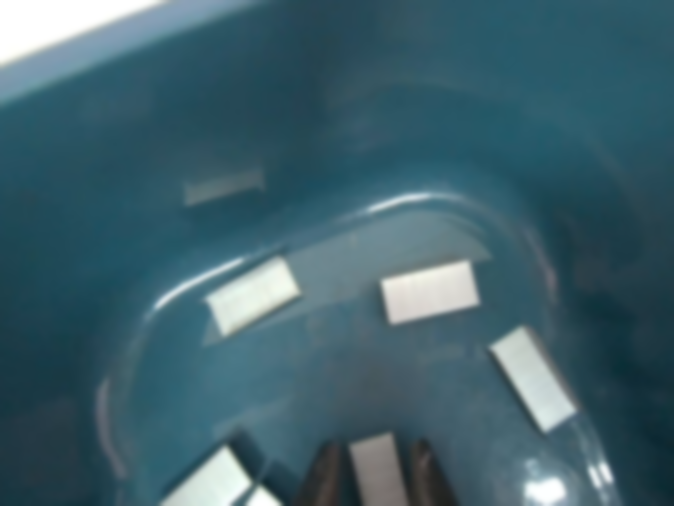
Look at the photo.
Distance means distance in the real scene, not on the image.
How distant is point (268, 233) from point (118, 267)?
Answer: 3.8 cm
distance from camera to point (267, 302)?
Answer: 10.4 cm
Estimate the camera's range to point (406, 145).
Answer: 9.1 cm
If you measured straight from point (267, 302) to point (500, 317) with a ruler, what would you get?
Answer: 6.9 cm
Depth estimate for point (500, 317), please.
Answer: 9.2 cm
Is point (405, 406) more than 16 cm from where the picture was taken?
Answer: no
